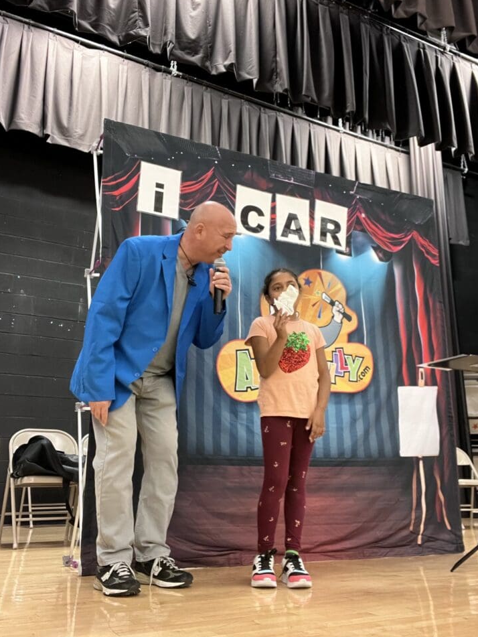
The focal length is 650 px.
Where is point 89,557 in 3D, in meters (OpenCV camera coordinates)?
(-0.61, 0.98, 2.69)

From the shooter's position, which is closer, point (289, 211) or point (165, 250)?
point (165, 250)

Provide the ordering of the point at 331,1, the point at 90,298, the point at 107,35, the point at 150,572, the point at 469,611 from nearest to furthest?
the point at 469,611 < the point at 150,572 < the point at 90,298 < the point at 107,35 < the point at 331,1

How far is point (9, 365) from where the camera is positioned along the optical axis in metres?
5.67

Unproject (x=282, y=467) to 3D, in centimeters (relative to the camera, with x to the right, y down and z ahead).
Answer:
(18, 60, 263)

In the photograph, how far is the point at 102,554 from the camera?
2376mm

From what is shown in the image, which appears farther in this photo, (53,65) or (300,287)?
(53,65)

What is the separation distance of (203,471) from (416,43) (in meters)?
3.62

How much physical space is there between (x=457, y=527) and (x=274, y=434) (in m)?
1.60

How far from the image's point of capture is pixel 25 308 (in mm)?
5789

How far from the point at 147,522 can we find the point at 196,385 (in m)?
0.74

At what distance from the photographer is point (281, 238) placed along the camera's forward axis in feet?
11.3

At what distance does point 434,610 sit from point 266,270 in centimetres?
182

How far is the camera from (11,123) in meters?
5.11

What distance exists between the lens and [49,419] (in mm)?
5792

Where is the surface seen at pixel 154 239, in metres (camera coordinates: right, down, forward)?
(-0.33, -0.31, 2.58)

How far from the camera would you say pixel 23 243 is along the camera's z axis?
584cm

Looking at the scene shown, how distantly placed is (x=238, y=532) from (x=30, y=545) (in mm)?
1830

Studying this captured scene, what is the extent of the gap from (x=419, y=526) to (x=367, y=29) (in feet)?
11.1

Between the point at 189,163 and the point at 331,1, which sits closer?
the point at 189,163

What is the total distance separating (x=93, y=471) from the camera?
2.73 metres

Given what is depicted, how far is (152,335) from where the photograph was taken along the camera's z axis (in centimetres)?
250

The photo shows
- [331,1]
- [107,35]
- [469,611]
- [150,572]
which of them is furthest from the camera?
[331,1]
